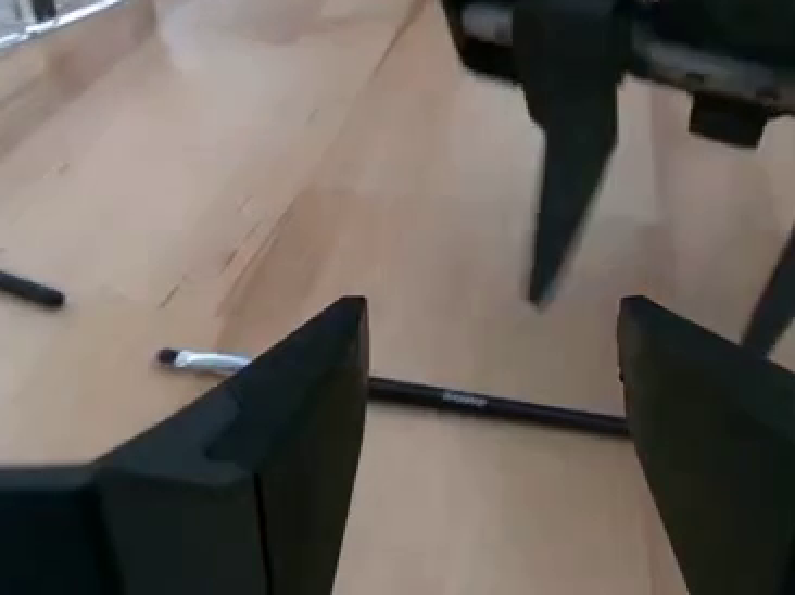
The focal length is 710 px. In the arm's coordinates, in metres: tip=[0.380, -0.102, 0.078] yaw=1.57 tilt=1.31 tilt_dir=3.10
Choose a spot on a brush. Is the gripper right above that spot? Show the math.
Brush: at (407, 389)
Going straight down, the gripper lands: below the picture
Error right in the picture: about -0.006 m
Error up in the picture: about 0.054 m
Picture right, in the arm's axes = (cos(yaw), sin(yaw)) = (cos(1.57), sin(1.57)) = (0.001, 1.000)
Picture up, in the arm's axes = (-sin(yaw), cos(yaw)) = (-1.000, 0.001)
Move = error right * picture right + error up * picture up = -0.006 * (0.001, 1.000) + 0.054 * (-1.000, 0.001) = (-0.054, -0.006) m
Goal = tip + move = (0.380, -0.102) + (-0.054, -0.006) = (0.326, -0.108) m
Distance to move = sqrt((-0.054)^2 + (-0.006)^2) = 0.054 m
Lined up (within 0.02 m)? 0.054 >= 0.02, so no
